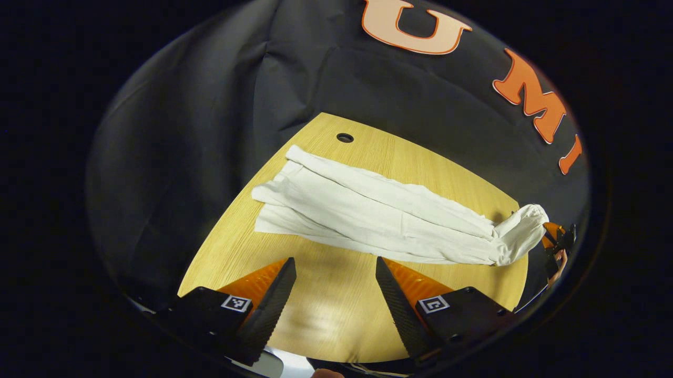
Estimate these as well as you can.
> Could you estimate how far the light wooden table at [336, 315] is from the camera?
0.207 m
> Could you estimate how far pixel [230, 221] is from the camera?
0.280 m
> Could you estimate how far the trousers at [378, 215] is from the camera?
0.354 m
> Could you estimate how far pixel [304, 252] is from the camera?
0.276 m
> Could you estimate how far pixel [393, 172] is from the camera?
0.465 m
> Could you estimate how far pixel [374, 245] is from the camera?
0.301 m
